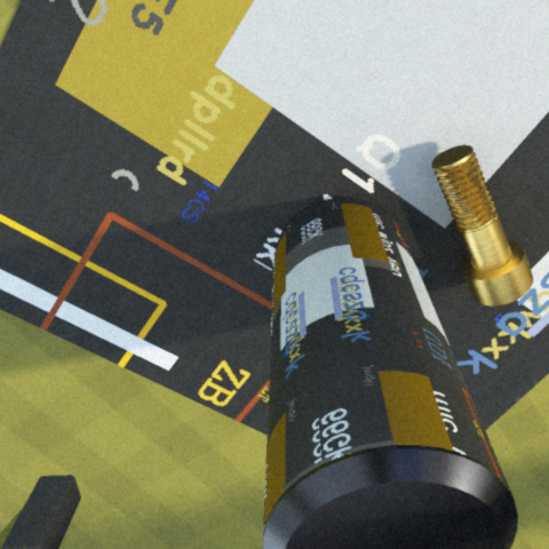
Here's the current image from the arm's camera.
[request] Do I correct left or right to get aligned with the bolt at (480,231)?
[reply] Right.
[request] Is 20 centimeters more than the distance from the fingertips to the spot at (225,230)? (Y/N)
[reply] Y.
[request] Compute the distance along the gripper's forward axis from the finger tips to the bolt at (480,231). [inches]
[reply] 4.2 inches.
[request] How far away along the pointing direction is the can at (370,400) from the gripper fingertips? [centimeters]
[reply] 0.7 centimeters.
